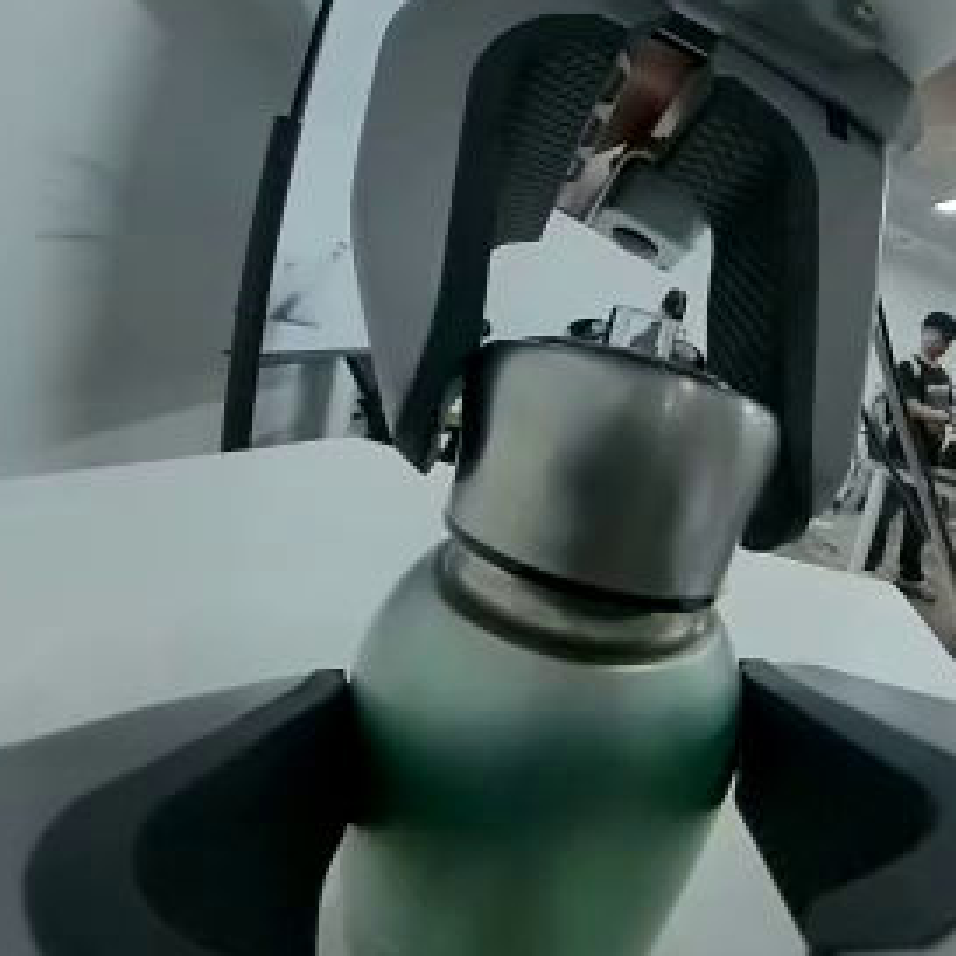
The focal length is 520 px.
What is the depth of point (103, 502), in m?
0.28
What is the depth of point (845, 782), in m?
0.07
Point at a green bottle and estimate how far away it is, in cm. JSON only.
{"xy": [523, 737], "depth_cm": 7.3}
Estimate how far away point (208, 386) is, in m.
1.08
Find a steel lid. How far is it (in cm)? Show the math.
Pixel: (600, 456)
Endpoints: (586, 591), (638, 355)
Span in pixels = sqrt((638 - 586)^2 + (591 - 355)^2) = 242 px
Actual span: about 3.7 cm
Distance from the camera = focal length * actual span / span in pixels = 520 * 3.7 / 242 = 8.0 cm
